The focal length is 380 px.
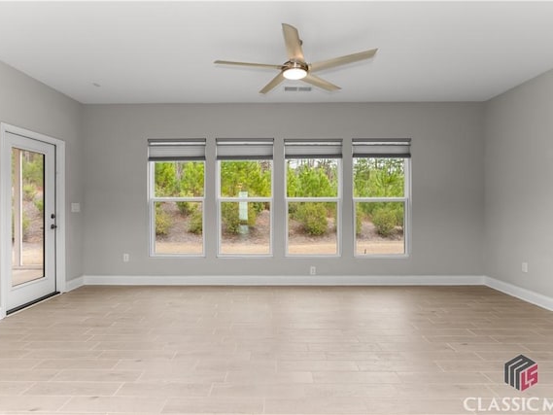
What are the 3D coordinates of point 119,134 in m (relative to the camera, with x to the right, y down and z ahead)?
(-2.43, -1.13, 5.79)

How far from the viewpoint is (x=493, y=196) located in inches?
219

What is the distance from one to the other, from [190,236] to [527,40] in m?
4.83

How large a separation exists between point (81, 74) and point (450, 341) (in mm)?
4903

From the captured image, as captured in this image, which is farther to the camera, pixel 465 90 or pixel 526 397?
pixel 465 90

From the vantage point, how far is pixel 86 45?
3649 millimetres

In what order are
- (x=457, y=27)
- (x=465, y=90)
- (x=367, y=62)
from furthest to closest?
(x=465, y=90), (x=367, y=62), (x=457, y=27)

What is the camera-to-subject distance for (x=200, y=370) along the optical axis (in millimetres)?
2774

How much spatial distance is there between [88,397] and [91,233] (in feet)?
12.7

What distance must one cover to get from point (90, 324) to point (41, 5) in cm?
295

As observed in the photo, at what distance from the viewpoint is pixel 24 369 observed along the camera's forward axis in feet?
9.12

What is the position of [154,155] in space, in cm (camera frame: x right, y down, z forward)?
(-191, -80, 583)

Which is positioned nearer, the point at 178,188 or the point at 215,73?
the point at 215,73

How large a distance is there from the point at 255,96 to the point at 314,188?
1639mm

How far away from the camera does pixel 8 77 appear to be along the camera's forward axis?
4.11 metres

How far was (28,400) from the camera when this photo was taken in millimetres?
2343

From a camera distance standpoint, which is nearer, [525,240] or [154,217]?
[525,240]

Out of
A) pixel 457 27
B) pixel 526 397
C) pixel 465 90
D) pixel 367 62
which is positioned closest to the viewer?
pixel 526 397

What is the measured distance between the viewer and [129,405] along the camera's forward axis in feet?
7.52

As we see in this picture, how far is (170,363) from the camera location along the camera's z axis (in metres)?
2.90

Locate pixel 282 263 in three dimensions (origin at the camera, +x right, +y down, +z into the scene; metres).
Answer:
(0.09, 0.87, 5.80)

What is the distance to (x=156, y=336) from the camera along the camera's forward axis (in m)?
3.49

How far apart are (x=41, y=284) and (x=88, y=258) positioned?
94 cm
